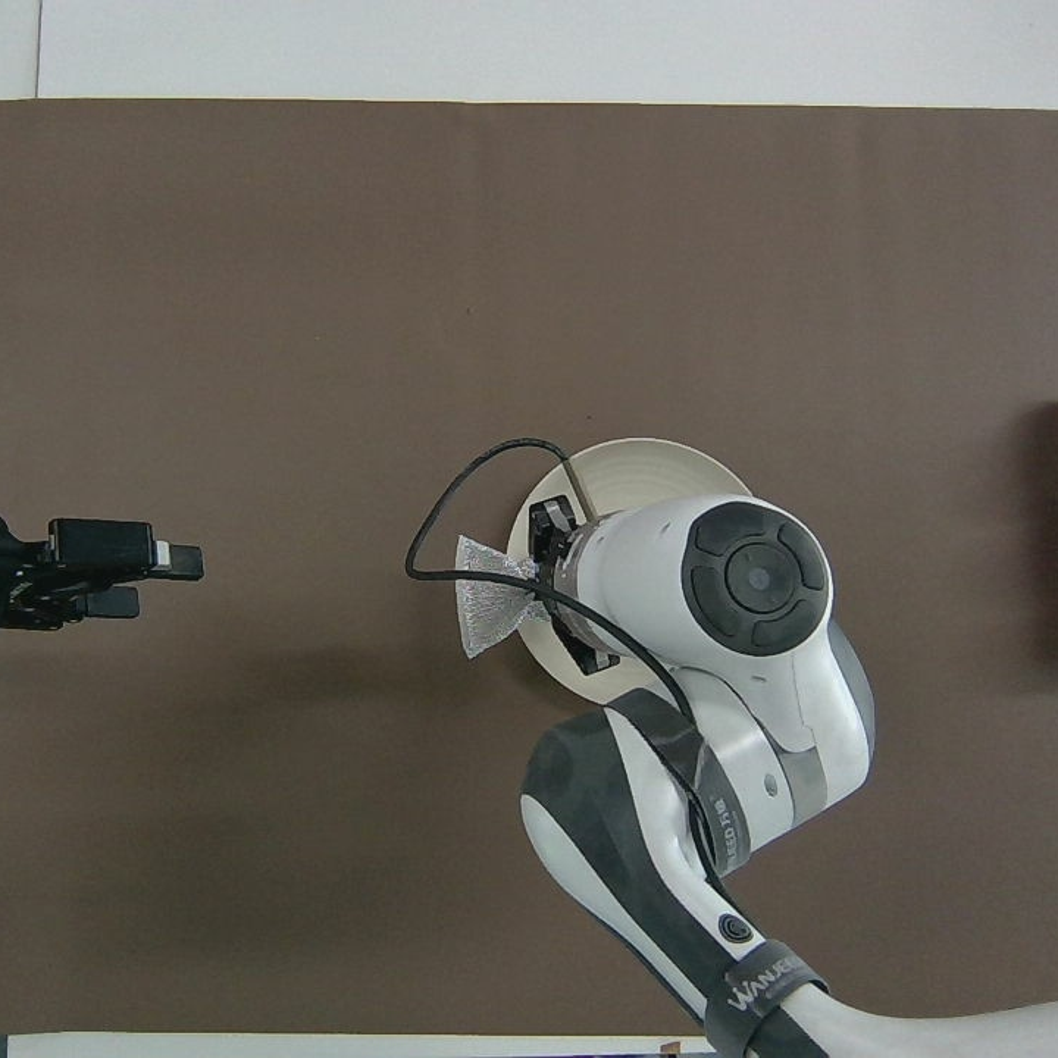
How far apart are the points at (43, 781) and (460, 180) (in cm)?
62.6
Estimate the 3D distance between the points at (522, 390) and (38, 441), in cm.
41.7
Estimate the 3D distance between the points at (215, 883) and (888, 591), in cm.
61.1
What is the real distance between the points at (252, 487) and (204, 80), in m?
0.373
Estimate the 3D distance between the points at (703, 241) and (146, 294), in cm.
49.2
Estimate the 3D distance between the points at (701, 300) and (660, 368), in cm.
7.1
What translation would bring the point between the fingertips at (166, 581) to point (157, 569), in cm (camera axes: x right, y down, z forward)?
1.1, -1.0, -5.7
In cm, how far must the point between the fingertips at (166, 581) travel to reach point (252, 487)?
19.4
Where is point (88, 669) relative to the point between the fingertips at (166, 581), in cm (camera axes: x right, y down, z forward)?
-11.1, 8.2, 16.1
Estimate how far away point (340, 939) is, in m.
0.817
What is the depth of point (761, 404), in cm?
87.2
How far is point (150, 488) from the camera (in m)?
0.867
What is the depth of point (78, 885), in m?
0.821
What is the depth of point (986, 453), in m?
0.867
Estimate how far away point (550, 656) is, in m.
0.829
